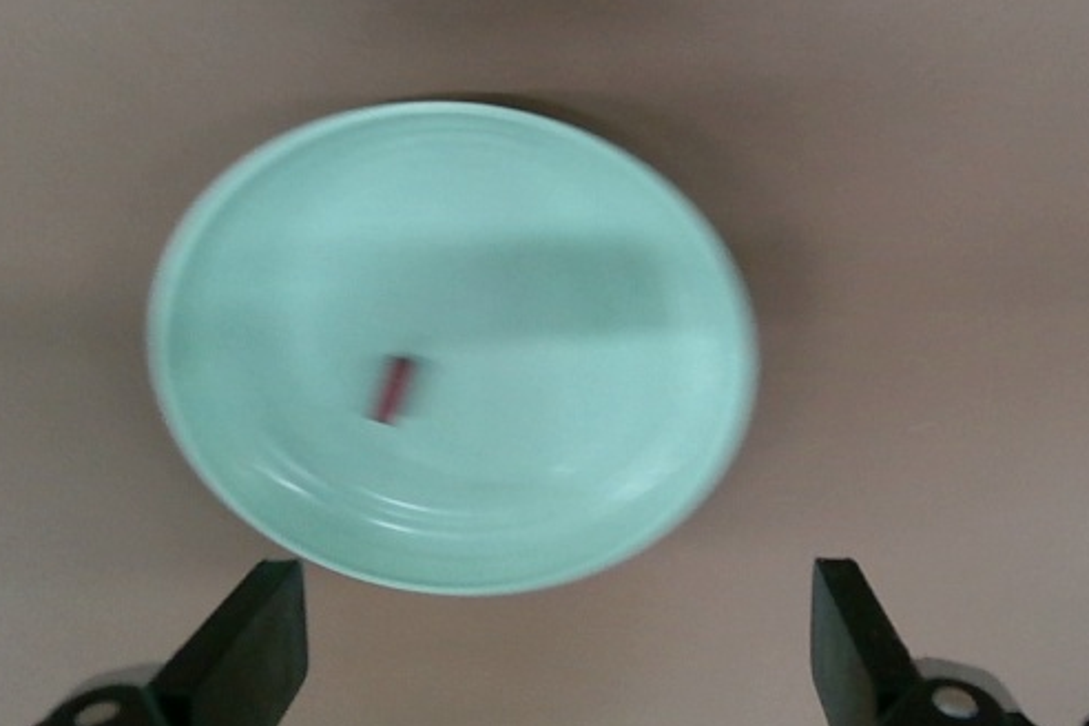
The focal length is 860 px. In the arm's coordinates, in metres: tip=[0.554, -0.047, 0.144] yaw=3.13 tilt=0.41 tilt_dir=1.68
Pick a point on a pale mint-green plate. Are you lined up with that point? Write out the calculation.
Pale mint-green plate: pixel (479, 242)
Going straight down, the gripper lands at: (561, 237)
Error right in the image ≈ -0.027 m
Error up in the image ≈ 0.000 m
Image right, in the arm's axes = (cos(yaw), sin(yaw)) = (cos(3.13), sin(3.13)) = (-1.000, 0.012)
Image up, in the arm's axes = (-sin(yaw), cos(yaw)) = (-0.012, -1.000)
Move = error right * image right + error up * image up = -0.027 * (-1.000, 0.012) + 0.000 * (-0.012, -1.000) = (0.027, 0.000) m
Goal = tip + move = (0.554, -0.047) + (0.027, 0.000) = (0.581, -0.047) m
Length of the move = sqrt(0.027^2 + 0.000^2) = 0.027 m
Lined up (within 0.02 m)? 0.027 >= 0.02, so no
